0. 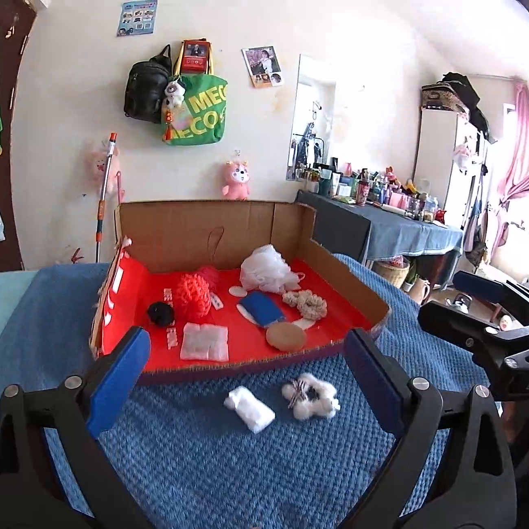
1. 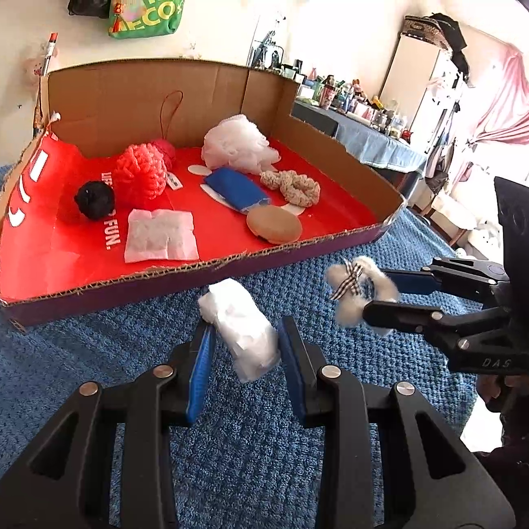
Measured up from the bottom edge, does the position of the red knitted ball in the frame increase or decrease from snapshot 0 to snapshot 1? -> Increase
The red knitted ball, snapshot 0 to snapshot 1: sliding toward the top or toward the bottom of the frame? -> Toward the top
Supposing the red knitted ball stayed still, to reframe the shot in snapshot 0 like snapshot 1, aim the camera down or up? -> Down
